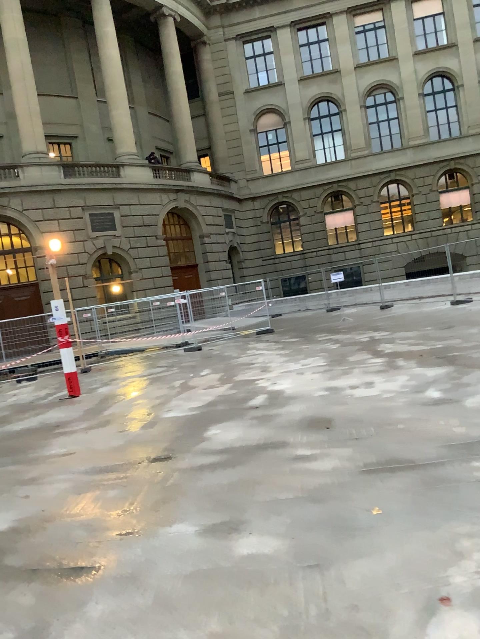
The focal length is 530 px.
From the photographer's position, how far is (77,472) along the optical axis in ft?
16.4

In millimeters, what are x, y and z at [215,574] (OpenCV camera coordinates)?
(-124, 1363, 2758)

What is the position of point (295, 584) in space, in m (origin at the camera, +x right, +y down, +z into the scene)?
(0.27, 1.31, 2.55)

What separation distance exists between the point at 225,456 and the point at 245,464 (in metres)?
0.36

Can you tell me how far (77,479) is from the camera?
478cm

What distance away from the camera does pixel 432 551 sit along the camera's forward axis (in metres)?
2.65

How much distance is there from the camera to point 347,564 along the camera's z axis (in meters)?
2.64

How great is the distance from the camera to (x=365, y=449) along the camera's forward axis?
4.41 metres

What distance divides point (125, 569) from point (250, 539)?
0.72 meters

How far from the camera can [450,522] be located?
294 cm

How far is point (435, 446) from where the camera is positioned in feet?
13.8

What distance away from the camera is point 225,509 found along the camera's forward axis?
3582mm

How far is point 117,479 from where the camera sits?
463 cm

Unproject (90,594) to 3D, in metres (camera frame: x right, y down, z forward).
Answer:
(-0.78, 1.47, 2.77)
